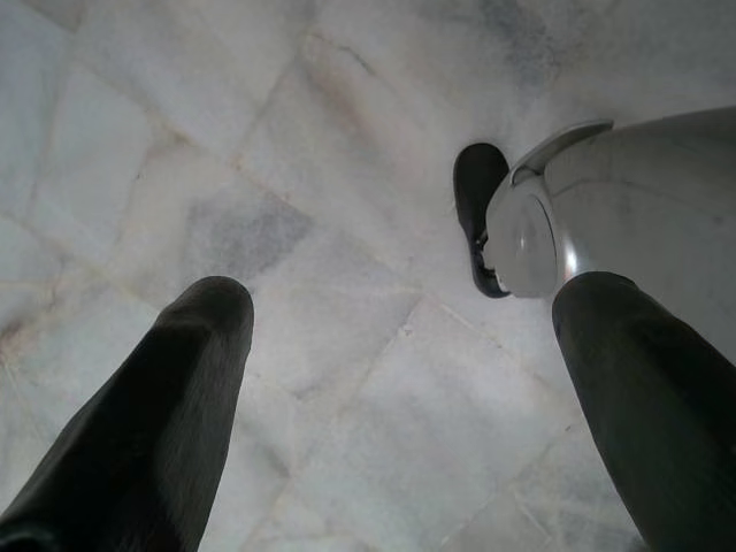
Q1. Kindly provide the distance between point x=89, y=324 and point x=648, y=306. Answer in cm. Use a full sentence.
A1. The real-world distance between point x=89, y=324 and point x=648, y=306 is approximately 76.1 cm.

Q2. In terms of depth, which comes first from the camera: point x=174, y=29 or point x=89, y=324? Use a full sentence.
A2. Of point x=174, y=29 and point x=89, y=324, the lower depth value goes to point x=174, y=29.

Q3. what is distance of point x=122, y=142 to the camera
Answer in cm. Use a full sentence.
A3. The estimated depth of point x=122, y=142 from the camera is 61.4 cm.

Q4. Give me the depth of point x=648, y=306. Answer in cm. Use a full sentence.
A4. The camera is separated from point x=648, y=306 by 8.2 cm.

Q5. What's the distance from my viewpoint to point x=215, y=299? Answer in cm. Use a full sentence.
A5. Seen from the camera, point x=215, y=299 lies at a depth of 9.0 cm.

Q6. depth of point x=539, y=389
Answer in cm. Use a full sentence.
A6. Seen from the camera, point x=539, y=389 lies at a depth of 61.6 cm.

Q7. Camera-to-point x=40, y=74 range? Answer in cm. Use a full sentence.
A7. The distance from the camera to point x=40, y=74 comes out to 61.0 cm.

